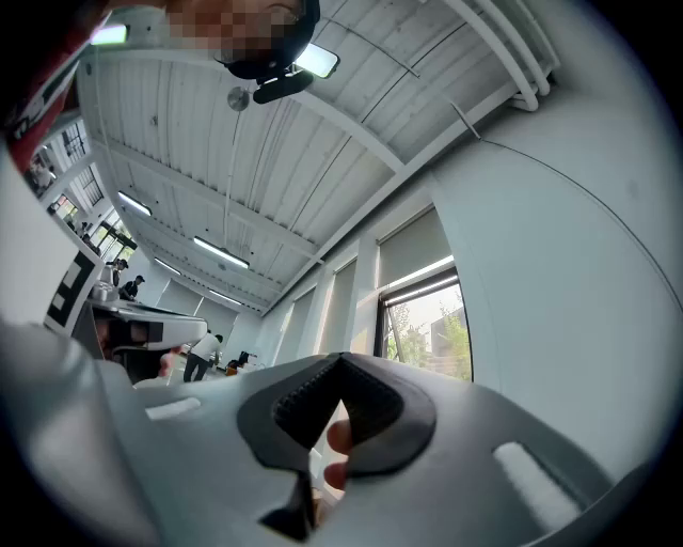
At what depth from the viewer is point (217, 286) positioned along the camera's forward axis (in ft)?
12.23

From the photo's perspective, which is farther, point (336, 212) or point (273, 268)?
point (273, 268)

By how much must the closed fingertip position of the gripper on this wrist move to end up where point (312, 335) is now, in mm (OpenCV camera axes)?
(-331, 678, 1728)

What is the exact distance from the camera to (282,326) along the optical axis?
330.2cm

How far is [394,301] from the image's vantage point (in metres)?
1.29

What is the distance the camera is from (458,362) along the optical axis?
872 mm

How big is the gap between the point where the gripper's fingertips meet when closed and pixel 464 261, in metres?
0.79

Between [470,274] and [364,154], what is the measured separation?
132.7cm

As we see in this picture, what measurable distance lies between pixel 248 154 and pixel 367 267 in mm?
1754

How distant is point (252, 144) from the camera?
1.28 m

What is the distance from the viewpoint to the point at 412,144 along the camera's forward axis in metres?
1.09

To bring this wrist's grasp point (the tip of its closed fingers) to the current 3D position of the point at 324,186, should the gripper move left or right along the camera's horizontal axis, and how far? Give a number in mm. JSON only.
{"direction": "left", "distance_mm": 163}

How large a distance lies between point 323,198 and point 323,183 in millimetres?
188

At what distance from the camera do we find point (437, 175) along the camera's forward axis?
1052 millimetres

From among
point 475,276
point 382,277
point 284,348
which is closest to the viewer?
point 475,276

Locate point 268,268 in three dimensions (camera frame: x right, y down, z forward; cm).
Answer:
(-153.4, -11.7, 327.2)

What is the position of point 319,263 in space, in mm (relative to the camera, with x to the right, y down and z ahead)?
(-345, -177, 2619)

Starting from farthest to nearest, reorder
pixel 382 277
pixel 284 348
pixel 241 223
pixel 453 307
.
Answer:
pixel 284 348 → pixel 241 223 → pixel 382 277 → pixel 453 307

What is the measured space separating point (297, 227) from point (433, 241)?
1.76 metres

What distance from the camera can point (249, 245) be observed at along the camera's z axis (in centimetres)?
270.8

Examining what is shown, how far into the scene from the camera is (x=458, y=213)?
0.77 m

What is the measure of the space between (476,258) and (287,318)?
347.0cm

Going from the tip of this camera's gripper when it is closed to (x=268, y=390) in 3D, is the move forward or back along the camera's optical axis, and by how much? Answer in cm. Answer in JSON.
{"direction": "back", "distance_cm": 4.8}

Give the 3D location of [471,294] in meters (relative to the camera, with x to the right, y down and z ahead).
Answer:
(0.531, 0.082, 0.555)

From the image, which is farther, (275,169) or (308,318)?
(308,318)

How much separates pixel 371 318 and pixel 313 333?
2.976ft

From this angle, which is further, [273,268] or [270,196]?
[273,268]
